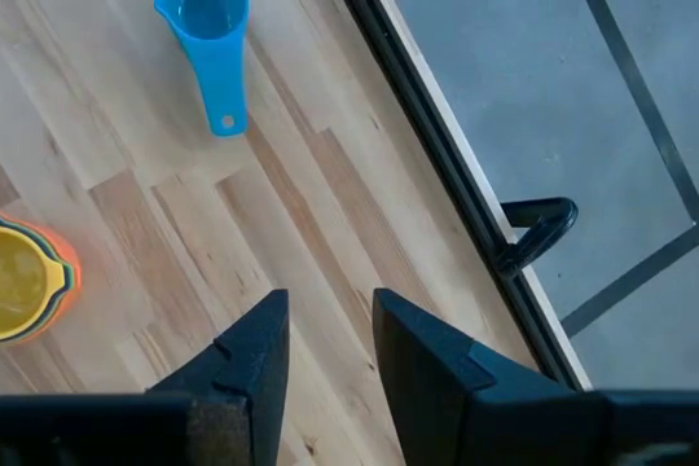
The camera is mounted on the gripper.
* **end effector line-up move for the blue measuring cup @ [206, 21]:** Left by 85 mm, up by 99 mm
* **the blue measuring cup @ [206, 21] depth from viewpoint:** 343 mm
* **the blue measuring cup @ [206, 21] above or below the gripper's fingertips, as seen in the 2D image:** Above
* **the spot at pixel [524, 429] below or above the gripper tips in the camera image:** Below
